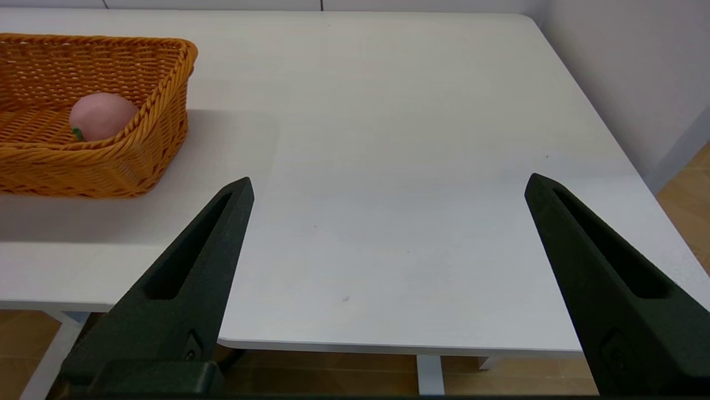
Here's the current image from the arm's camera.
As the crow flies, the point at x=336, y=45 to the basket at x=94, y=117 is 36 cm.
Along the optical axis, the point at x=336, y=45 is offset behind the basket at x=94, y=117 by 20 cm.
Measured point to point, the point at x=35, y=126 and the point at x=434, y=94 are 51 cm apart.
The 3D distance between the point at x=480, y=136 and the point at x=513, y=311 comes to 22 cm.
The point at x=246, y=100 and the point at x=446, y=281 are 33 cm apart.
The distance between the lens and the point at x=434, y=94 is 47 cm.
From the lens, the point at x=35, y=126 is about 43 cm away.
